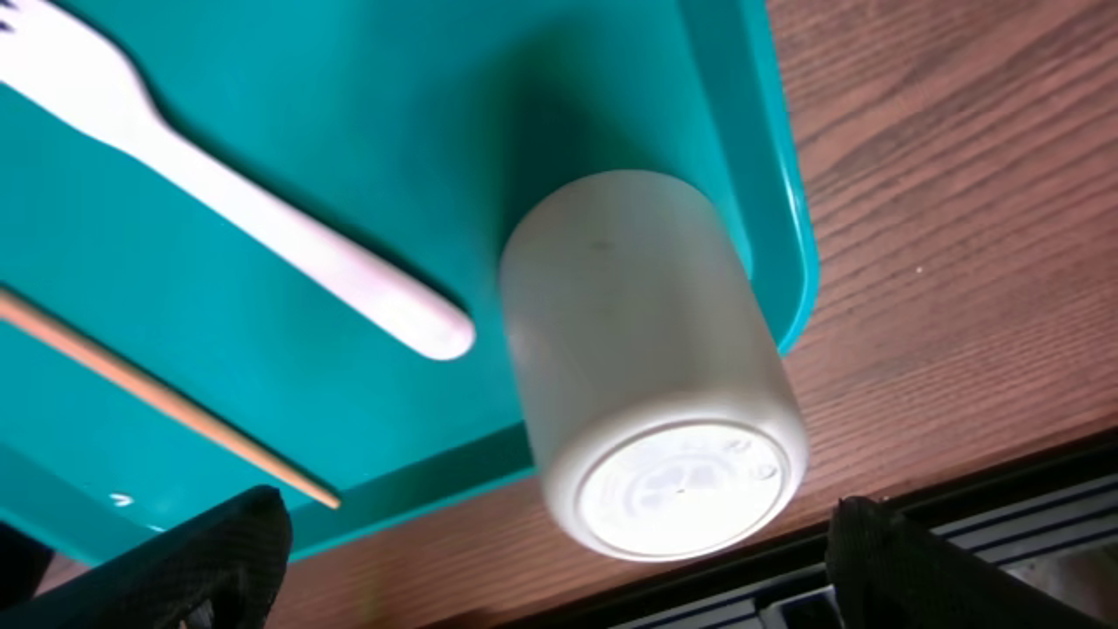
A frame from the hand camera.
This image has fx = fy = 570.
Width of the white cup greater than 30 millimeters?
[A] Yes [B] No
[A]

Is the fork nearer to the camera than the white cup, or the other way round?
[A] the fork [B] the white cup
[B]

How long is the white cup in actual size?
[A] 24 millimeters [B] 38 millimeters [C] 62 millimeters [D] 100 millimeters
[D]

